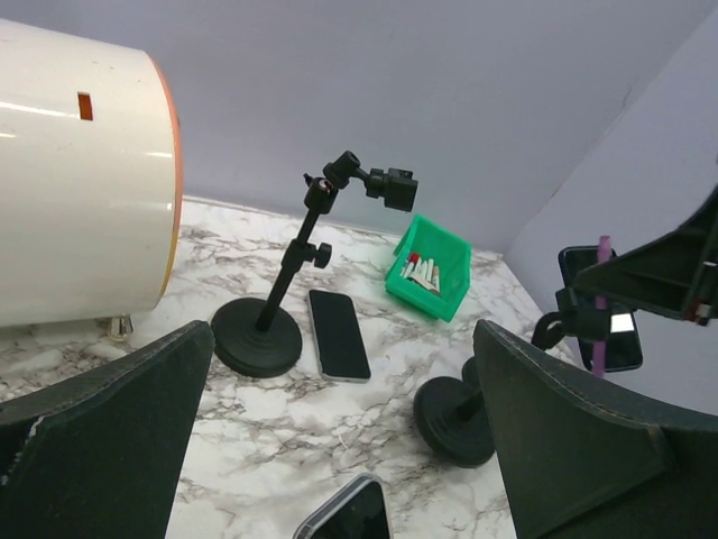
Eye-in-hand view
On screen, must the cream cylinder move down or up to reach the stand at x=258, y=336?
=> down
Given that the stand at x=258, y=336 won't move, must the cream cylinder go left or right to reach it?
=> right
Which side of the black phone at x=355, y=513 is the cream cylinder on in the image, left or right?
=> left
